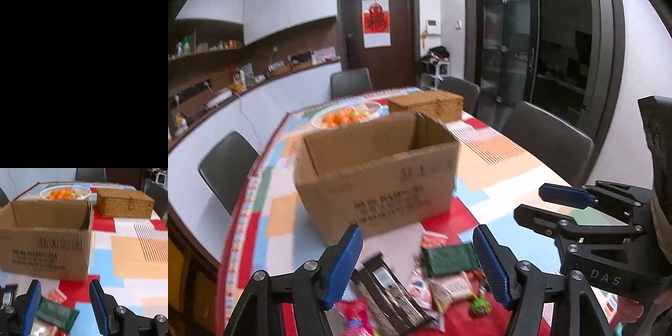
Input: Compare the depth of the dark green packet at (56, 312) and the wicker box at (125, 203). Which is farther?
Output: wicker box
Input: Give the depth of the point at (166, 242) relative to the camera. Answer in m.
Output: 0.470
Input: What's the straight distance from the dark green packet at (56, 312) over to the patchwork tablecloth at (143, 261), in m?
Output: 0.281
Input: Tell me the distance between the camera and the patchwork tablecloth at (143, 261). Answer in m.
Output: 0.392
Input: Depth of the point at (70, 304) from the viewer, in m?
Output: 0.288
